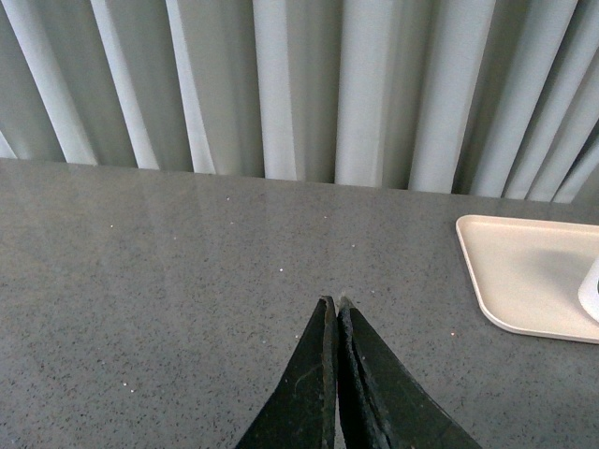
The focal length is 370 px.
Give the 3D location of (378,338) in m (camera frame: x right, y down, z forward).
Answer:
(0.018, 0.024, 0.082)

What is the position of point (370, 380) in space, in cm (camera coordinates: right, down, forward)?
(1.3, 2.8, 6.9)

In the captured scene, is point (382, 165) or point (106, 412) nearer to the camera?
point (106, 412)

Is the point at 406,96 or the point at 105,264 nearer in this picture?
the point at 105,264

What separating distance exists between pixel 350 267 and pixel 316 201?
0.589 feet

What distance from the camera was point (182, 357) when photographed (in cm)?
35.2

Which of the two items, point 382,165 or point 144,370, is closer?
point 144,370

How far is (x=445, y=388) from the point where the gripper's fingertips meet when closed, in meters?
0.28

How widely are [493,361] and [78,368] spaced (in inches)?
15.31

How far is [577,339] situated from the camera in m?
0.36

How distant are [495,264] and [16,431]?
0.52 m

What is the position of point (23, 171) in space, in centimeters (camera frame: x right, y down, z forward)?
(-52.9, -11.3, 71.2)

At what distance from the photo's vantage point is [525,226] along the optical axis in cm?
54.9

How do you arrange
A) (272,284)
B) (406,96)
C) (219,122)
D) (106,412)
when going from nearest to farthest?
1. (106,412)
2. (272,284)
3. (406,96)
4. (219,122)

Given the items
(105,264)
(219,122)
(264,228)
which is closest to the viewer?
(105,264)

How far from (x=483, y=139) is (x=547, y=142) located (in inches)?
3.43

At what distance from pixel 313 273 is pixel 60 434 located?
0.28 m

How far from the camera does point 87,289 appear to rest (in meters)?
0.43

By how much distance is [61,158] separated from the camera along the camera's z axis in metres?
0.77

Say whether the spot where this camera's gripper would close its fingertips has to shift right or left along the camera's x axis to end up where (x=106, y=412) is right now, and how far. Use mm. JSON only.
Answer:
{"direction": "left", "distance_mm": 167}

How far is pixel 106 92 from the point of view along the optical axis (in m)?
0.66

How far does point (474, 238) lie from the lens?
52.5 cm

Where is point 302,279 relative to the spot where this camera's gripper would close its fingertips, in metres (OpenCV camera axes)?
(-0.004, 0.037, 0.347)

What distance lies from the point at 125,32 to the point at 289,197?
354 millimetres

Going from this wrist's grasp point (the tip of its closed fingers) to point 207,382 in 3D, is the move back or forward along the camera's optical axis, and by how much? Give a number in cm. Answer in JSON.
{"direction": "forward", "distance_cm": 22.8}

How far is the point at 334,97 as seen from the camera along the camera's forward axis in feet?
1.99

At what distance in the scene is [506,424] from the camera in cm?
30.2
